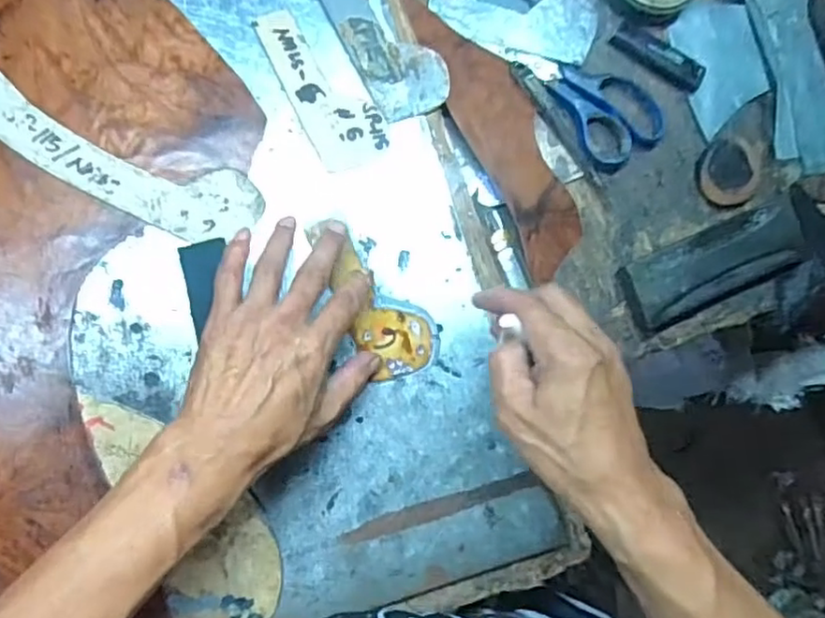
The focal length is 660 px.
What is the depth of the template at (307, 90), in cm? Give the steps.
Opposite edges: (277, 11), (365, 165)
True size ≈ 12.6 cm
Size in the image = √((365 − 277)² + (165 − 11)²) = 177 px
Distance from the camera = focal length × true size ÷ size in the image = 660 × 12.6 ÷ 177 = 47.0 cm
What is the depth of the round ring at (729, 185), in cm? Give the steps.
Opposite edges: (728, 136), (728, 208)
True size ≈ 5.7 cm
Size in the image = 208 − 136 = 72 px
Distance from the camera = focal length × true size ÷ size in the image = 660 × 5.7 ÷ 72 = 52.2 cm
